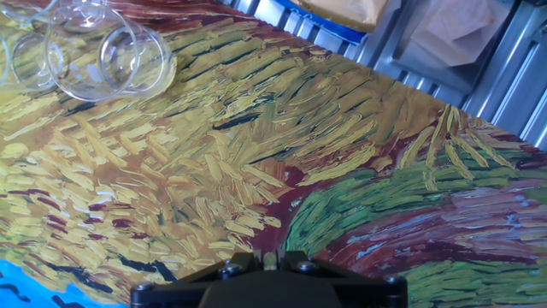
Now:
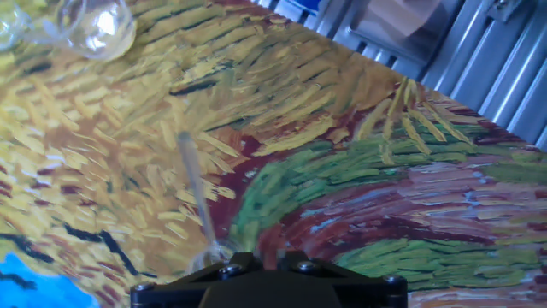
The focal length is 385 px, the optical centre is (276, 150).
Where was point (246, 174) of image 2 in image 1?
[291, 204]
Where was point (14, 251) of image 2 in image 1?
[73, 282]
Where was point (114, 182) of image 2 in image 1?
[165, 215]
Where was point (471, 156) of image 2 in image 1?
[513, 180]
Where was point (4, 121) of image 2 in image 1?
[53, 160]
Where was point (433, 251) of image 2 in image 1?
[476, 272]
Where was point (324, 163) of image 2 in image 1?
[367, 191]
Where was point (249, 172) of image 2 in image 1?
[294, 201]
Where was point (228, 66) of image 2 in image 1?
[269, 99]
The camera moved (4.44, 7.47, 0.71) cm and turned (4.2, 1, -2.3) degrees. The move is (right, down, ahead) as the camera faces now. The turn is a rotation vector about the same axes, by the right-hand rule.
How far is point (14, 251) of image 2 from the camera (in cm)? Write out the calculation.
Same point in image 1: (73, 282)
Lens distortion: small
With the camera's turn undone = (73, 282) rotated by (-4.2, -1, 2.3) degrees = (53, 307)
Parallax in y = 307 - 251 = 56 px
Pixels from centre = 307 - 150 = 157 px
Depth = (focal length * move down - pixels from centre * move ahead) / parallax = (385 * 7.47 - 157 * 0.71) / 56 = (2875.95 - 111.47) / 56 = 2764.48 / 56 = 49.4 cm
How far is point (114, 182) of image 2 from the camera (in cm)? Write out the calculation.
Same point in image 1: (165, 215)
Lens distortion: small
With the camera's turn undone = (165, 215) rotated by (-4.2, -1, 2.3) degrees = (153, 240)
Parallax in y = 240 - 182 = 58 px
Pixels from centre = 240 - 150 = 90 px
Depth = (focal length * move down - pixels from centre * move ahead) / parallax = (385 * 7.47 - 90 * 0.71) / 58 = (2875.95 - 63.9) / 58 = 2812.05 / 58 = 48.5 cm
